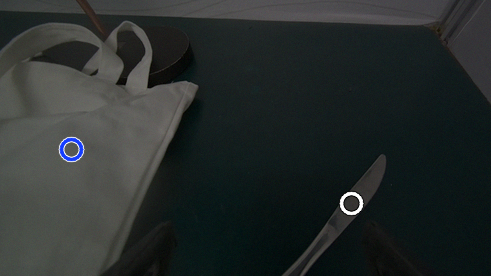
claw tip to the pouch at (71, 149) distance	179 mm
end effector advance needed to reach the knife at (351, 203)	71 mm
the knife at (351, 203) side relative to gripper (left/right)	right
